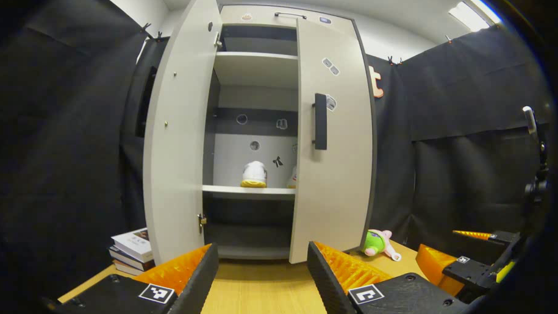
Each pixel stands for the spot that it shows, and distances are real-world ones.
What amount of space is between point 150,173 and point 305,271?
0.535 metres

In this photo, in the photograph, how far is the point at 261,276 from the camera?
46.2 centimetres

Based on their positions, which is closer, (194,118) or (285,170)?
(194,118)

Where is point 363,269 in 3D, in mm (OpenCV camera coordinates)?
(53, 77, 91)

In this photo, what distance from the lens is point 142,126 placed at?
0.231 meters

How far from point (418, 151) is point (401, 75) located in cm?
57.6

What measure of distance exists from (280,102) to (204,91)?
1.153 ft

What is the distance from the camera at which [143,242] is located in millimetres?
434

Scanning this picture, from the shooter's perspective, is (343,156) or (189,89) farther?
(343,156)

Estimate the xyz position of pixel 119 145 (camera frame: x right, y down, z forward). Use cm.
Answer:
(-70.4, -6.6, 65.3)

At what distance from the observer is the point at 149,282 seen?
0.068 metres

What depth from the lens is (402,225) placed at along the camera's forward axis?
0.953m

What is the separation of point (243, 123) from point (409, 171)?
3.146 ft

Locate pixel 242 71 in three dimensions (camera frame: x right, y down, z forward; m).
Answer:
(-0.118, -0.324, 0.580)

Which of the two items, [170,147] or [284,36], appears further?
[284,36]

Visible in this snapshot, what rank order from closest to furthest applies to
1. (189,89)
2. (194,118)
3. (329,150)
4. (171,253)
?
(171,253) < (189,89) < (194,118) < (329,150)

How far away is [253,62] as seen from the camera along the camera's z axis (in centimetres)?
52.5

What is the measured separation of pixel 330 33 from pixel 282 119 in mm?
401

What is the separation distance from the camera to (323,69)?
1.517 feet

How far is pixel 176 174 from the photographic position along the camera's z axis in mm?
292

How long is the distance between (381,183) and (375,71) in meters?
0.740

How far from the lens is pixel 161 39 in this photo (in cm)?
71.1

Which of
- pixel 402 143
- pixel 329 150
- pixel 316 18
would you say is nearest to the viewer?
pixel 329 150
